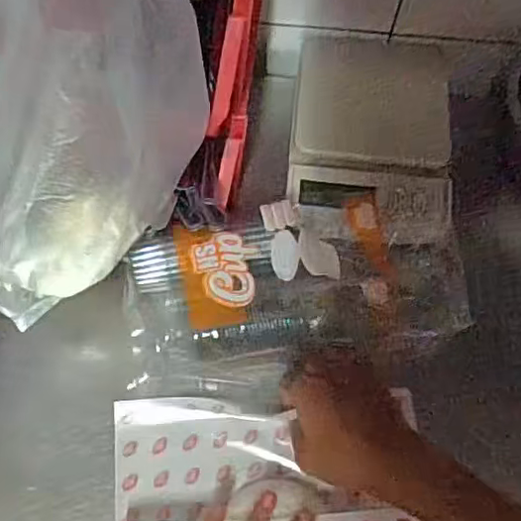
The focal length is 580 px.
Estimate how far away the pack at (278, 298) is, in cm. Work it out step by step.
Edge pixels: (131, 329), (466, 283)
Actual size ≈ 29.9 cm
Size in pixels = sqrt((466 - 131)^2 + (329 - 283)^2) = 338 px
Distance = focal length * actual size / size in pixels = 580 * 29.9 / 338 = 51.3 cm
